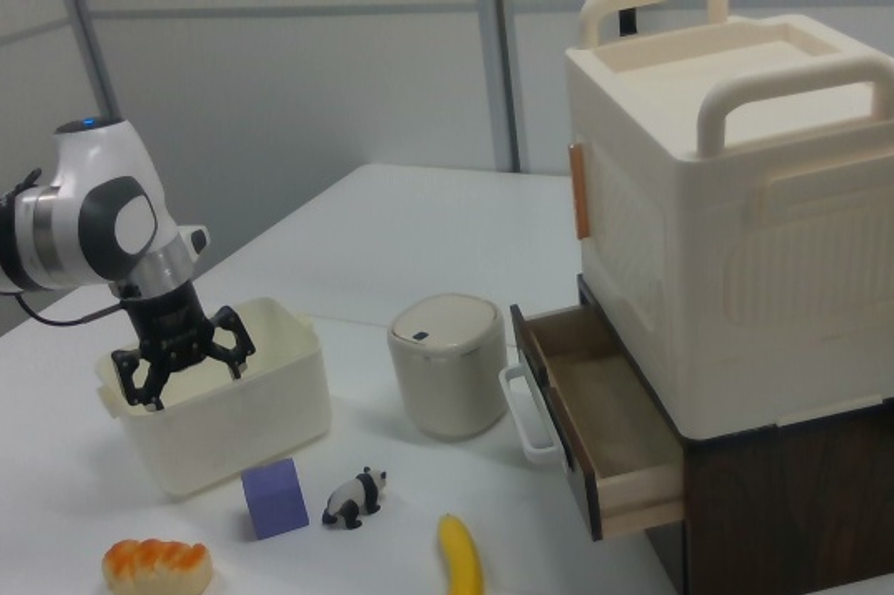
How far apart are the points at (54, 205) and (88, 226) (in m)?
0.040
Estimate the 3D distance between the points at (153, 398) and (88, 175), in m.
0.283
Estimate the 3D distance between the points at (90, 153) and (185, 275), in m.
0.165
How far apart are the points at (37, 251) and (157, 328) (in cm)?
17.8
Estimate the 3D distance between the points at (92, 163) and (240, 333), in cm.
27.0
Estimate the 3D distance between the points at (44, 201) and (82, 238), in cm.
5.4
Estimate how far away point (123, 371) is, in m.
1.102
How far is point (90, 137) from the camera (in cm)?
95.8
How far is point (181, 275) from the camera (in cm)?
106.7
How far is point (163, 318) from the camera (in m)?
1.076
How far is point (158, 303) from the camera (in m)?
1.068
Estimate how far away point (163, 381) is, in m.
1.127
